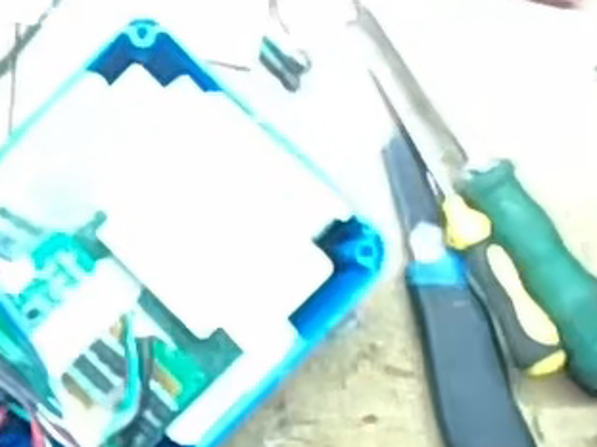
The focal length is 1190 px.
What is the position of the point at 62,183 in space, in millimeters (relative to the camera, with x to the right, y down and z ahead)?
(-96, -17, 481)

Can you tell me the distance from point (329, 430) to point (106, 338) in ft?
0.452

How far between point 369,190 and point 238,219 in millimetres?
89

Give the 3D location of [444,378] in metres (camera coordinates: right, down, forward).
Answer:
(0.066, 0.072, 0.561)

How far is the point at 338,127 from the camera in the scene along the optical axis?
56.7 cm

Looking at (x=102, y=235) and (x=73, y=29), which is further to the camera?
(x=73, y=29)

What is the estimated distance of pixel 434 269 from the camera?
0.559 meters

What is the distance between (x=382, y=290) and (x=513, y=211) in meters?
0.068

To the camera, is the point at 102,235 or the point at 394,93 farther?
the point at 394,93

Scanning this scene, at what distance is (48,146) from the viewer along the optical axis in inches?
18.94

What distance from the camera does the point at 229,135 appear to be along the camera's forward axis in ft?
1.629

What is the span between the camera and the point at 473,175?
0.558 metres

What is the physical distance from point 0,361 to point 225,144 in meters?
0.129

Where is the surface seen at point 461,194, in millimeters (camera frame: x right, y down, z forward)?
(73, -13, 561)

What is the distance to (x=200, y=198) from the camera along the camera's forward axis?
49.7cm

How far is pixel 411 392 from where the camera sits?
22.53 inches

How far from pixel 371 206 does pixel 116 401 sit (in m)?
0.160

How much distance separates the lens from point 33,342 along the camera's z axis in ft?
1.555

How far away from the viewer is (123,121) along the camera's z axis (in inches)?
19.10

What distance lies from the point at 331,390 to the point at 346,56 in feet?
0.512
